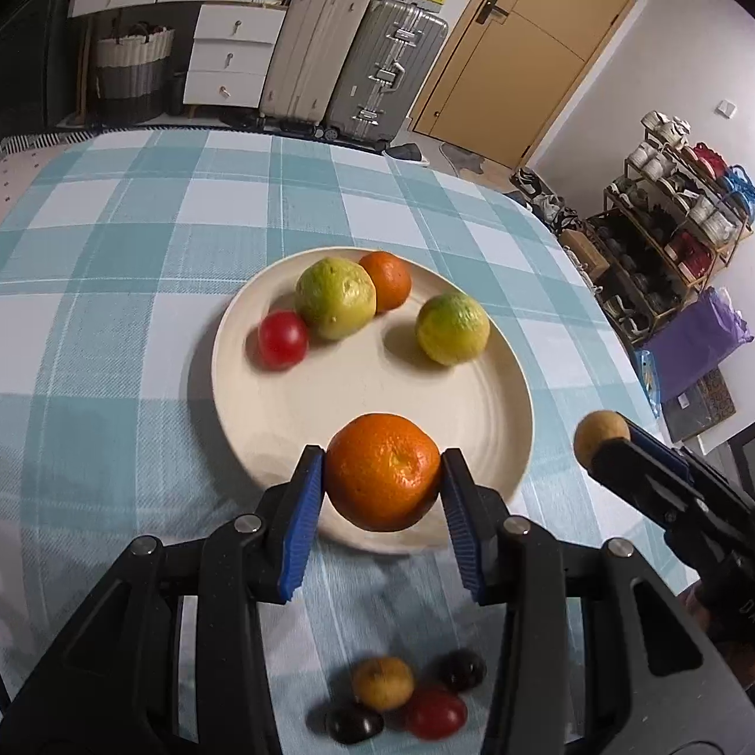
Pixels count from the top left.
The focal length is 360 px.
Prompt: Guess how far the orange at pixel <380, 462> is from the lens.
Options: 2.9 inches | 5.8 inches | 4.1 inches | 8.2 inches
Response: 4.1 inches

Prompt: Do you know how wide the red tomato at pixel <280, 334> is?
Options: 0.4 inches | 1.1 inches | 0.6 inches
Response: 1.1 inches

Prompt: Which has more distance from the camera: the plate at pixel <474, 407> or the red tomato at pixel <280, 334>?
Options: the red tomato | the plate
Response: the plate

